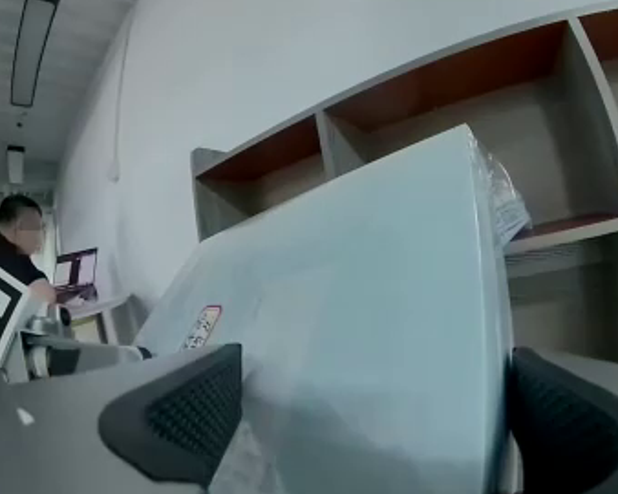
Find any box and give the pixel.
x=361, y=429

